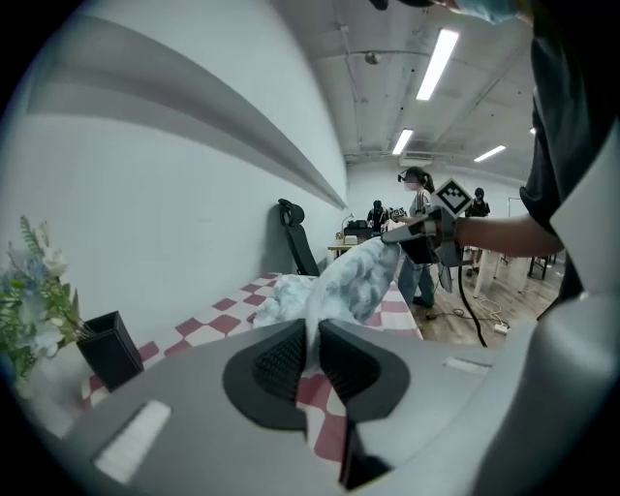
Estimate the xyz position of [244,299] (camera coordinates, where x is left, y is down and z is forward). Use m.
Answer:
(0.224, 0.184, 0.471)

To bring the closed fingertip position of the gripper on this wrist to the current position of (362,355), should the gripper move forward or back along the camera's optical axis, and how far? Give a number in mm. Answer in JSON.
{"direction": "back", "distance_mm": 50}

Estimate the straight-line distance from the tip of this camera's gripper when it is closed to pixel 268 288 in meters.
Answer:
0.50

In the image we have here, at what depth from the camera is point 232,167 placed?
547 millimetres

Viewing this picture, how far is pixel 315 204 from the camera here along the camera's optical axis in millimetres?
1687

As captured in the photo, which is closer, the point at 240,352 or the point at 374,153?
the point at 240,352

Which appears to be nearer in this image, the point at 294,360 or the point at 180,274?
the point at 294,360

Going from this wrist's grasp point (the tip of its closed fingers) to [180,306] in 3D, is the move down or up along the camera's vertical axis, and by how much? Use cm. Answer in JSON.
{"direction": "down", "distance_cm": 13.3}

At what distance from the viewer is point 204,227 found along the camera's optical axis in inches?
17.92

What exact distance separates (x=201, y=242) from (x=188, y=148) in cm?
33.0

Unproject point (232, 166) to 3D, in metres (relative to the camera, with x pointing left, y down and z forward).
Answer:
(0.332, -0.358, 0.551)

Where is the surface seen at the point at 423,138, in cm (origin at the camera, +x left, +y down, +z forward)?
(-301.3, -287.2, 268.9)

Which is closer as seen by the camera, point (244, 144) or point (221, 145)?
point (221, 145)

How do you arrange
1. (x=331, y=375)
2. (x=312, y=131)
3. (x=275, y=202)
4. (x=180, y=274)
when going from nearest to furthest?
(x=331, y=375), (x=180, y=274), (x=275, y=202), (x=312, y=131)

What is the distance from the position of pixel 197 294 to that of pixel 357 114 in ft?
11.93

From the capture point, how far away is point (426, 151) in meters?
3.14

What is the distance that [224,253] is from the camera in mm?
540

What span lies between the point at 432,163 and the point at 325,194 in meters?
4.50

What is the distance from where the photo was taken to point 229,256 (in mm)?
565

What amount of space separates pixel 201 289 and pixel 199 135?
555 mm

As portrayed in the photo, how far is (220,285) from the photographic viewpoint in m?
0.51

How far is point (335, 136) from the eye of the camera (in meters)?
2.47

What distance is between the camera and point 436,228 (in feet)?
0.74

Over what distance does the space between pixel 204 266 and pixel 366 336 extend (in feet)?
1.82

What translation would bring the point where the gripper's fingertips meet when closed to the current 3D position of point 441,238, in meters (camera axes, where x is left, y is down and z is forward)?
(-0.241, -0.070, 0.109)

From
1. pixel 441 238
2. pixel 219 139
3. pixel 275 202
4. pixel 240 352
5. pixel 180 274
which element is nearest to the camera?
pixel 240 352

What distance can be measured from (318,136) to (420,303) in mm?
2273
